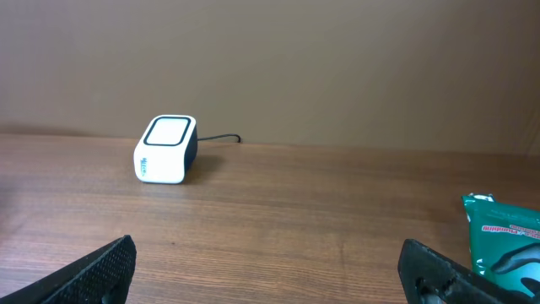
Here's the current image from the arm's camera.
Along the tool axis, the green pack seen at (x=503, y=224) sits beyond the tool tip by 0.182 m.
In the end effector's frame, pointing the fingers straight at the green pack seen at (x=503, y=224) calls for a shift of 0.273 m right and 0.137 m down.
